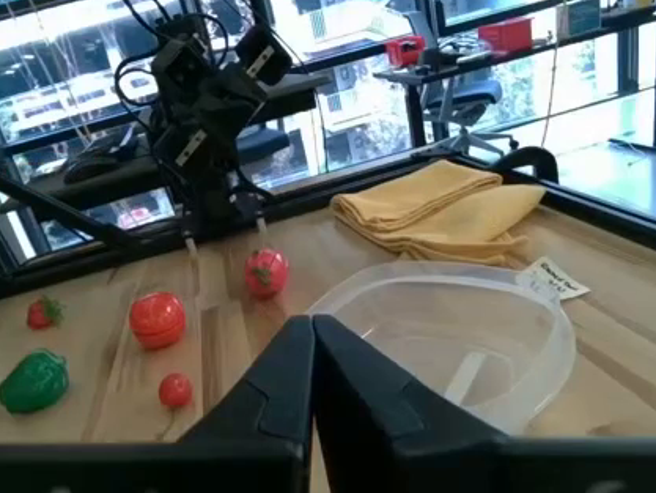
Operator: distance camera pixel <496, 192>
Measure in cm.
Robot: Its depth is about 62.5 cm.
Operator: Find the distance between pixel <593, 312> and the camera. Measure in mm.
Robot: 418 mm from the camera.
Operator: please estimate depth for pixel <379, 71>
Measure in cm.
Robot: It's roughly 321.7 cm from the lens.
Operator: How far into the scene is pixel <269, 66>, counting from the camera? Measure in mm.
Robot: About 596 mm from the camera.
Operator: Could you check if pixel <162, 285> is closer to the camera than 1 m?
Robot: yes
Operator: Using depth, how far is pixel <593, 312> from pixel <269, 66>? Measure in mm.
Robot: The distance is about 417 mm.
